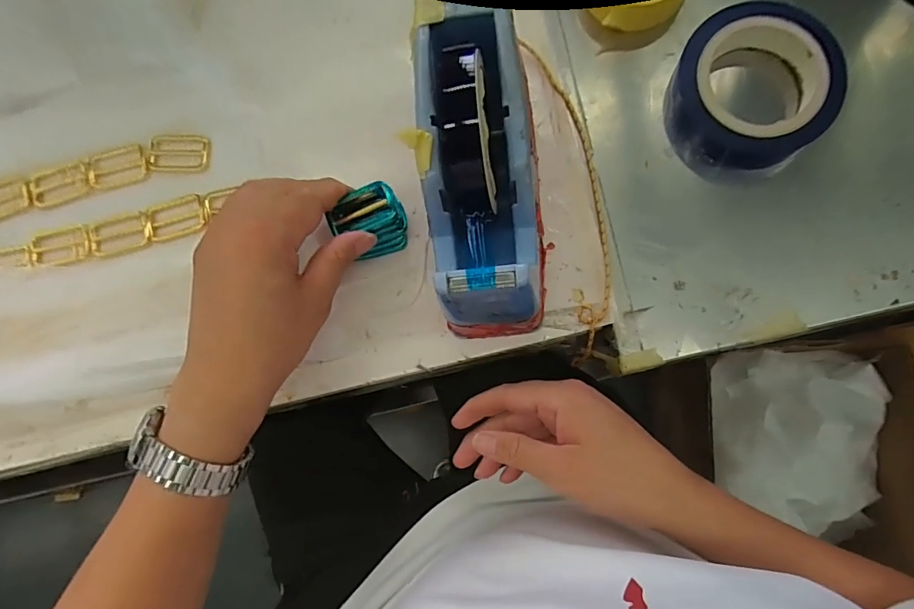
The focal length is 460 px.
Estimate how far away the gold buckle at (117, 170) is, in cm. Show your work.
Endpoints: (87, 177), (146, 161)
Real span: about 5.0 cm
Span in pixels = sqrt((146 - 87)^2 + (177 - 161)^2) = 61 px
Depth = focal length * real span / span in pixels = 460 * 5.0 / 61 = 37.7 cm
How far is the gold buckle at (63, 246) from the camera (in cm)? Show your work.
Endpoints: (30, 252), (88, 243)
Real span: about 4.9 cm
Span in pixels = sqrt((88 - 30)^2 + (252 - 243)^2) = 59 px
Depth = focal length * real span / span in pixels = 460 * 4.9 / 59 = 38.2 cm
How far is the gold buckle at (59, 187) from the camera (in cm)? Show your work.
Endpoints: (30, 194), (88, 177)
Real span: about 5.0 cm
Span in pixels = sqrt((88 - 30)^2 + (194 - 177)^2) = 60 px
Depth = focal length * real span / span in pixels = 460 * 5.0 / 60 = 38.3 cm
